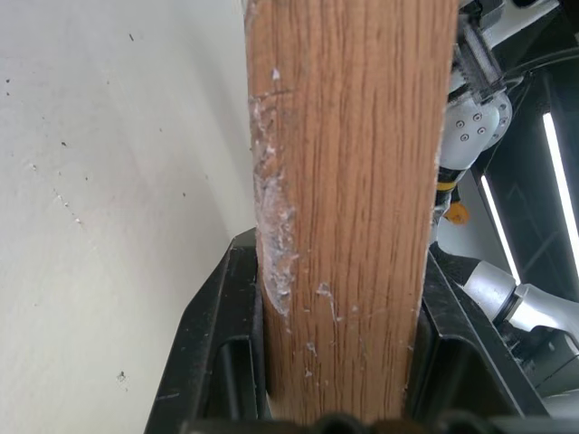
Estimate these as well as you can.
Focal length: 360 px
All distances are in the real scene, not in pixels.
* **the spot at (258, 346) / the spot at (397, 362) distance:** 1.0 inches
* **greater camera distance (the spot at (533, 374), the spot at (397, 362)):** the spot at (533, 374)
* **the spot at (304, 288) distance to camera:** 2.4 inches
* **the spot at (112, 79) distance from viewpoint:** 7.8 inches
* **the spot at (364, 325) range from camera:** 2.5 inches
* **lens-to-spot at (429, 33) distance:** 2.2 inches
* **the spot at (258, 346) depth value:** 2.5 inches
